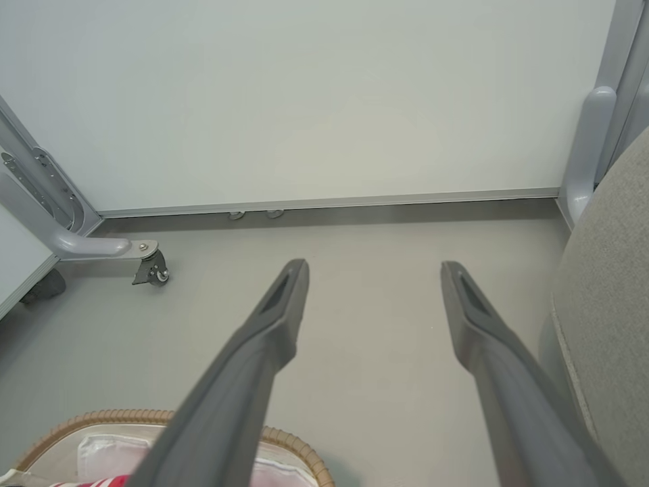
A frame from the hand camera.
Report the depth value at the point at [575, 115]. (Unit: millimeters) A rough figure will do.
About 419 mm
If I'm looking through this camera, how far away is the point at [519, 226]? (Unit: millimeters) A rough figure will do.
About 554 mm
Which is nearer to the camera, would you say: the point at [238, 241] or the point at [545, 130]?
The point at [545, 130]
